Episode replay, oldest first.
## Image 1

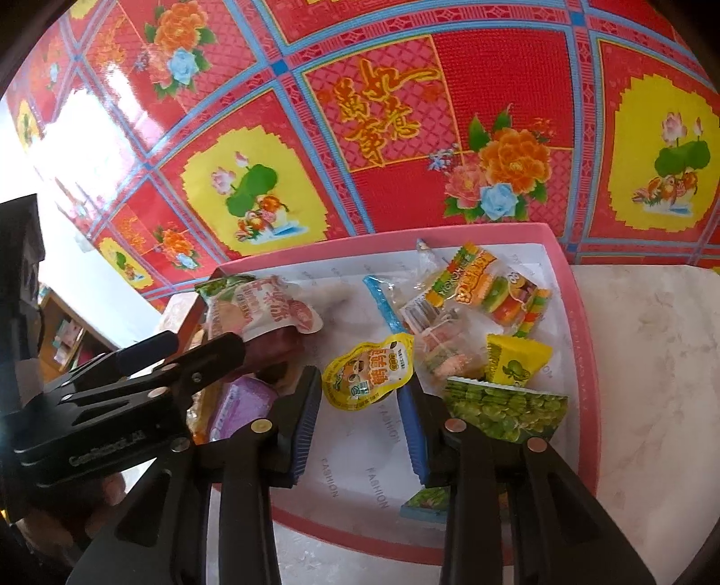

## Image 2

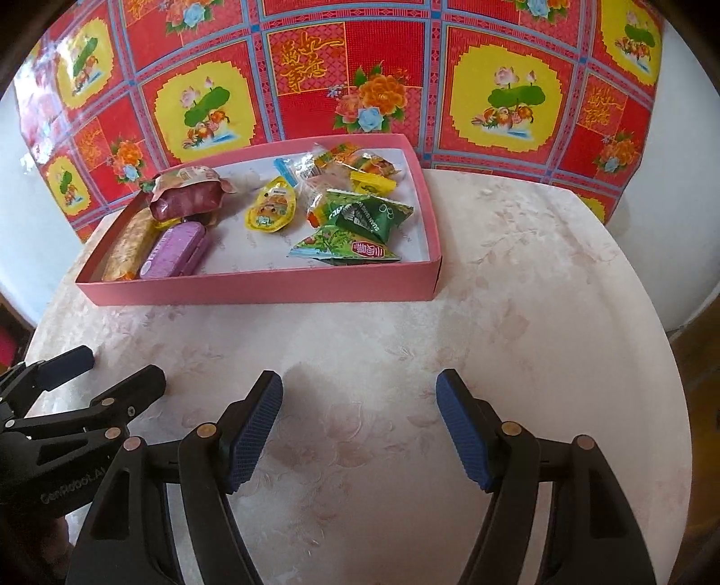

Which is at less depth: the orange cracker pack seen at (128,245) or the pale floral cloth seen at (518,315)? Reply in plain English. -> Closer: the pale floral cloth
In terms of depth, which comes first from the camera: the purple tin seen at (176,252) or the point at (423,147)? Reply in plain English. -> Pretty sure it's the purple tin seen at (176,252).
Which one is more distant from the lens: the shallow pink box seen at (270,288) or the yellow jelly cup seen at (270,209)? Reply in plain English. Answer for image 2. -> That would be the yellow jelly cup.
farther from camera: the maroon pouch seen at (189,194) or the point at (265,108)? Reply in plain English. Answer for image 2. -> The point at (265,108) is further away.
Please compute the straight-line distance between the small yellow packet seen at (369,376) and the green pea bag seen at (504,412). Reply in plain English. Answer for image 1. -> Best guess: 58 millimeters.
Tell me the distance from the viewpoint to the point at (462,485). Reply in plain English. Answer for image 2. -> Estimated at 94 millimeters.
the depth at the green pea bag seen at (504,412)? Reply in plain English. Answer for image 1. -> The green pea bag seen at (504,412) sits about 91 millimeters away.
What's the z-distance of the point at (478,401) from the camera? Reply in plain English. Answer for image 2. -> 90 millimeters or so.
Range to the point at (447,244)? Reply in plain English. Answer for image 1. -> Roughly 168 millimeters from the viewpoint.
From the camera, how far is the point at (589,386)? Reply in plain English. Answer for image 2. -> Estimated at 109 millimeters.
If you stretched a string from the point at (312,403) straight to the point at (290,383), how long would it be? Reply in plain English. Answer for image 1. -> Straight line: 75 millimeters.
